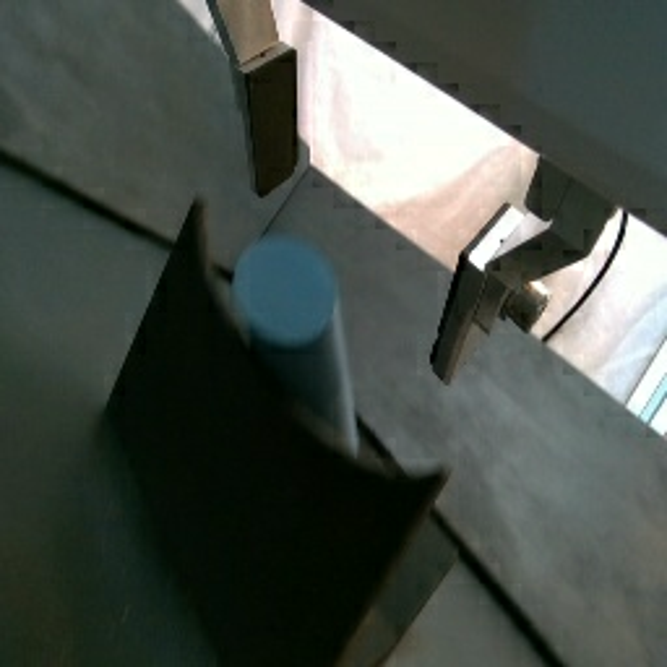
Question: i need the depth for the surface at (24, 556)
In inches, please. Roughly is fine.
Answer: 4

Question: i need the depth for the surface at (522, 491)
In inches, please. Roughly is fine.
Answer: 13

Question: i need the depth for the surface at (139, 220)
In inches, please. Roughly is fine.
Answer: 14

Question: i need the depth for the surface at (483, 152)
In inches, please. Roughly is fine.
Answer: 22

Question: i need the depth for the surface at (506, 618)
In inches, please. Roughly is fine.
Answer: 11

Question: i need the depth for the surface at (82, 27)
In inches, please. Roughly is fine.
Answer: 13

